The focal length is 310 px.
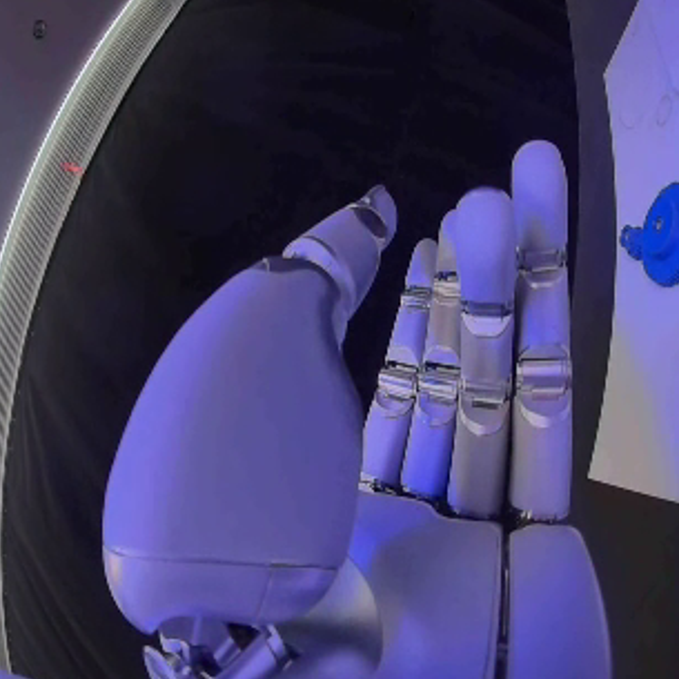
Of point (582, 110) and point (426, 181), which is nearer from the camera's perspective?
point (582, 110)

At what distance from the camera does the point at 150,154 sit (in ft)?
2.812

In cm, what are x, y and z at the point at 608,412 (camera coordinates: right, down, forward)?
(23.3, 5.5, 19.9)

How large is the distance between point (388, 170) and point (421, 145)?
10.1cm

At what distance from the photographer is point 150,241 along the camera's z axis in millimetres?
792

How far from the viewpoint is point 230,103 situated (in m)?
0.811

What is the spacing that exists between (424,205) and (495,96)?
35.1cm

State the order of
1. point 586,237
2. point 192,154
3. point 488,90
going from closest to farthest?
point 586,237 → point 488,90 → point 192,154

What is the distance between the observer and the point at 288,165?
72.8 cm

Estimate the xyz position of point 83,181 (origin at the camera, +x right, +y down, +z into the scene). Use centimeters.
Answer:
(-108.8, -51.7, 93.7)

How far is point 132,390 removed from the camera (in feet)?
2.408

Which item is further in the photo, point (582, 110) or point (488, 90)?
point (488, 90)

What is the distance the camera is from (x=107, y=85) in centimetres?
91.1

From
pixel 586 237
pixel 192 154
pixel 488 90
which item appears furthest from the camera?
pixel 192 154

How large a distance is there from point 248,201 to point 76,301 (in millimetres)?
731

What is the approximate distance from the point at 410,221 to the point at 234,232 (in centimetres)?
43.7

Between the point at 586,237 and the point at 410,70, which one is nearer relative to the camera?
the point at 586,237

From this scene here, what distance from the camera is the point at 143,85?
95.0 cm

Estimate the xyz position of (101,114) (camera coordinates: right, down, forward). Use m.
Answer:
(-1.049, -0.769, 0.931)

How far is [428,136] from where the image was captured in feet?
2.168

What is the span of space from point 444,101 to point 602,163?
21.10 inches

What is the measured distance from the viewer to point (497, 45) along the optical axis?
25.69 inches

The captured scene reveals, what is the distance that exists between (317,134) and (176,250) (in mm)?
463
